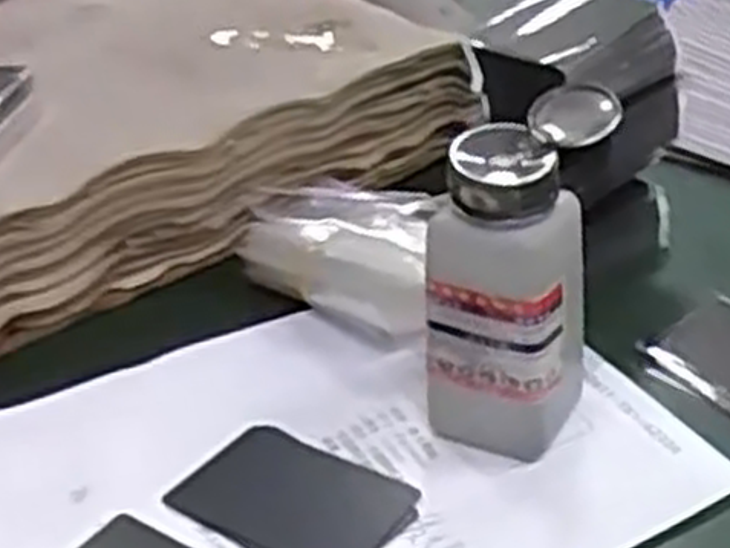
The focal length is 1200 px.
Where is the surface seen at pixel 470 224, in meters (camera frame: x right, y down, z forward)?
(0.039, -0.018, 0.437)

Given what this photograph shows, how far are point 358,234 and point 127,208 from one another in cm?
11.4

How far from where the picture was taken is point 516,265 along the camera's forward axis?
436mm

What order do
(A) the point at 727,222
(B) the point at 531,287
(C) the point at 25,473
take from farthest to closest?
1. (A) the point at 727,222
2. (C) the point at 25,473
3. (B) the point at 531,287

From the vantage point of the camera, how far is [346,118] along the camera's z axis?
644 millimetres

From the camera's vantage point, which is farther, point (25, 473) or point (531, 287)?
point (25, 473)

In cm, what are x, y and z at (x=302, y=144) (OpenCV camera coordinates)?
(-3.1, -6.7, 63.8)

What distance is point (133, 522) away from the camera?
477mm

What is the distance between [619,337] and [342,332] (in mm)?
129

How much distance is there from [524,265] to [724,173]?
262 mm

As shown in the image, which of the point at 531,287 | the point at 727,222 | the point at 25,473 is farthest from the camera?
the point at 727,222

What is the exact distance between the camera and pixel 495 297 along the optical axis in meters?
0.443

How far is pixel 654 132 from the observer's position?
57.6 cm

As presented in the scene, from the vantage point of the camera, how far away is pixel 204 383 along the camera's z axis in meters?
0.550

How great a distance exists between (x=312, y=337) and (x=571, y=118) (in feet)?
0.597

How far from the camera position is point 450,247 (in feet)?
1.452

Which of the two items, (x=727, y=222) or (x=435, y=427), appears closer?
(x=435, y=427)

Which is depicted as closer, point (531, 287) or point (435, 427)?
point (531, 287)

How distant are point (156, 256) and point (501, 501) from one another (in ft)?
0.751

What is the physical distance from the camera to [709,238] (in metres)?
0.615

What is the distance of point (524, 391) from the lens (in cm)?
46.1

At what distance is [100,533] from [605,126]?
0.246 metres

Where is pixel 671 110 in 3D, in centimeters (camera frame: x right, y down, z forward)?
(14.9, -8.0, 57.3)
